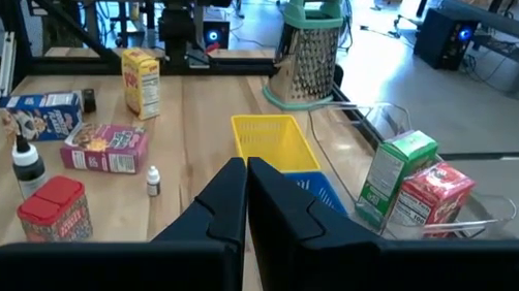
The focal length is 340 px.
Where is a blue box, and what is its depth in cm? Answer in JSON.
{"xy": [41, 116], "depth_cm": 55.9}
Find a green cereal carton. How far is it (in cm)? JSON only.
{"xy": [406, 152], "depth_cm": 40.6}
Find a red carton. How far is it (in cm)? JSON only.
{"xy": [434, 192], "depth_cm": 35.0}
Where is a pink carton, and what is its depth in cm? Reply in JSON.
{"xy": [103, 147], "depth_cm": 51.8}
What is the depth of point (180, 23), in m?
0.781
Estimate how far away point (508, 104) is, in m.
2.660
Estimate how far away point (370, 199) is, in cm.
45.8
